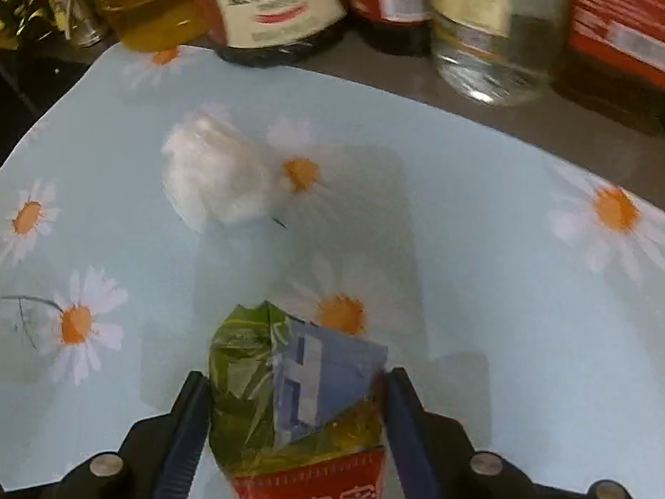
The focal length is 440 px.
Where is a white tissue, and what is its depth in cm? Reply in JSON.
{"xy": [219, 175], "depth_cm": 15.5}
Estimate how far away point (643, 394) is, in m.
0.121
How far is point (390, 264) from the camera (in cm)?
17.3
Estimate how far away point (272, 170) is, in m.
0.176
